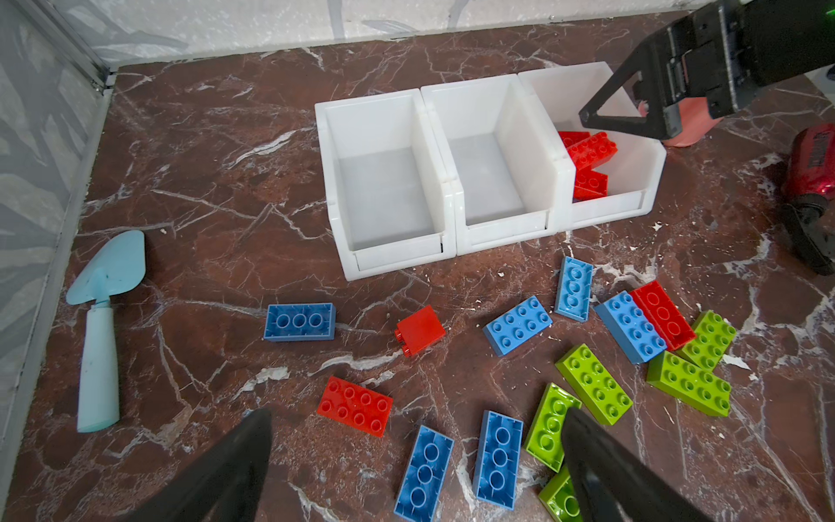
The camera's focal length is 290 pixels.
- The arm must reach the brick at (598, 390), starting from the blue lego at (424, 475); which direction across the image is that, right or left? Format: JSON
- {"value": "right"}
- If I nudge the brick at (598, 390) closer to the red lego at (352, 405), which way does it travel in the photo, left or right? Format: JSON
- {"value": "left"}
